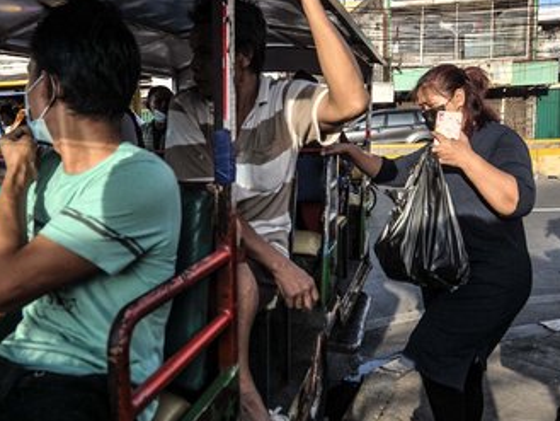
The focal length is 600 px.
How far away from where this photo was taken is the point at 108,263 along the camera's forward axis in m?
1.37

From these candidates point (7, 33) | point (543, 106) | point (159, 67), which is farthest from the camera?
point (543, 106)

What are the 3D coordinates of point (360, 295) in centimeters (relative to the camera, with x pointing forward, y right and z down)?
(481, 62, 67)

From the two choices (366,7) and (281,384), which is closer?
(281,384)

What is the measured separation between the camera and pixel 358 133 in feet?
45.8

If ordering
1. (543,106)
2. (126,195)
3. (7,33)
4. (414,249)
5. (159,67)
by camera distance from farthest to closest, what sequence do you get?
(543,106)
(159,67)
(7,33)
(414,249)
(126,195)

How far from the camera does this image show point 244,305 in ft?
7.07

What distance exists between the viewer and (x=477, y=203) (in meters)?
2.54

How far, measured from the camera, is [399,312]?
5.24 m

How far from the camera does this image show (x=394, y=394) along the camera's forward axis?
3685 millimetres

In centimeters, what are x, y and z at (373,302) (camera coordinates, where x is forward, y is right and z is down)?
(552, 83, 83)

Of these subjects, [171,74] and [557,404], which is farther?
[171,74]

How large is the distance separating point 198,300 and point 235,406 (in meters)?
0.41

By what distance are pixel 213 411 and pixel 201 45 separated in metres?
1.35

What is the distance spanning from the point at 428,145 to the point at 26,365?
181 cm

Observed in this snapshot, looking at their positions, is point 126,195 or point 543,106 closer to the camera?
point 126,195

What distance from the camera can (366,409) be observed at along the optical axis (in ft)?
11.5

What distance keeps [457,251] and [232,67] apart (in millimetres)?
1267

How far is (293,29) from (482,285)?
2.04 m

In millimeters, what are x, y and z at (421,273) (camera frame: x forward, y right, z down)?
(2503, 568, 256)

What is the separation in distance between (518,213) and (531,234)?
5.92 meters

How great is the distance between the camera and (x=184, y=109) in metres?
2.50

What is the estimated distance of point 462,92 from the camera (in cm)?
250
